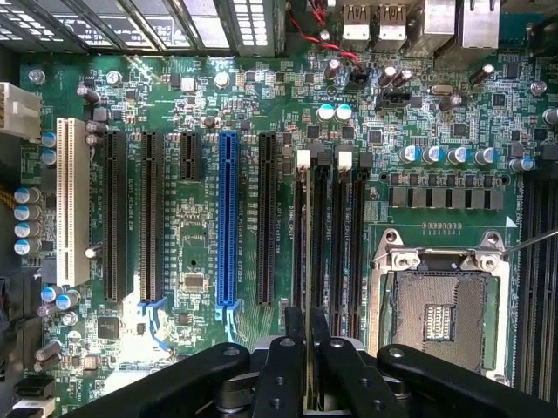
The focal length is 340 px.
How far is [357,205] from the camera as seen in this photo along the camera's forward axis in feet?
0.601

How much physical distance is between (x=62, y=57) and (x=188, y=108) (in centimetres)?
7.4

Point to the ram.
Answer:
(309, 373)

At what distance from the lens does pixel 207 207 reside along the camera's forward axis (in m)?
0.188

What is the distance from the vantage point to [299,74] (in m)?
0.185

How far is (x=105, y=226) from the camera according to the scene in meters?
0.181

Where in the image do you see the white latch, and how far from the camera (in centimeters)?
(304, 158), 16.9 centimeters

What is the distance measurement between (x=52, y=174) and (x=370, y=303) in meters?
0.186

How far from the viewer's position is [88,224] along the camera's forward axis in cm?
18.4

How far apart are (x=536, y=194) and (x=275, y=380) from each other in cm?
18.0

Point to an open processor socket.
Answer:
(437, 313)

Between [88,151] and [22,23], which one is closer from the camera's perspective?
[22,23]

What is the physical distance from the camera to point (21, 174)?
0.186 meters

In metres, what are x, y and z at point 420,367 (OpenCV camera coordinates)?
(0.039, 0.042, 0.092)

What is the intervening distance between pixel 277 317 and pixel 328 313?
2.8cm

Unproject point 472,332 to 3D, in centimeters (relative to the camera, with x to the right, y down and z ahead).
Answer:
(10.8, 6.6, 18.8)

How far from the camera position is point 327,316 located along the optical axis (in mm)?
187

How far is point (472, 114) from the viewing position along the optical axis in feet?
0.607
